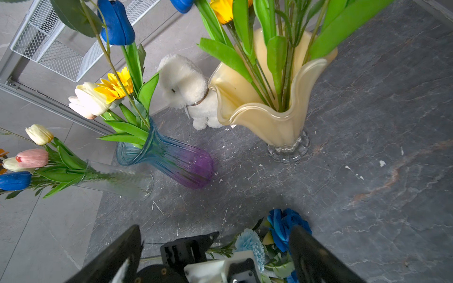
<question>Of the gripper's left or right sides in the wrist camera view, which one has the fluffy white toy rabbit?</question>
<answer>left</answer>
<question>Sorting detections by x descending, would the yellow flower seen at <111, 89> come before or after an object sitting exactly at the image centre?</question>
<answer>after</answer>
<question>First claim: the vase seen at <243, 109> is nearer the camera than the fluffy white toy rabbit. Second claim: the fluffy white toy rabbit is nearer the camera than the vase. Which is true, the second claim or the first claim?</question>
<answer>the first claim</answer>
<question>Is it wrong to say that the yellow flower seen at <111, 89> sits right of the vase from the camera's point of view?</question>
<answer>yes</answer>
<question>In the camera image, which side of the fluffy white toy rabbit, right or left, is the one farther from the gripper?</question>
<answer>left</answer>
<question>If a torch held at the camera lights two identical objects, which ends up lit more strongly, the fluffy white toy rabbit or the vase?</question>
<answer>the vase</answer>
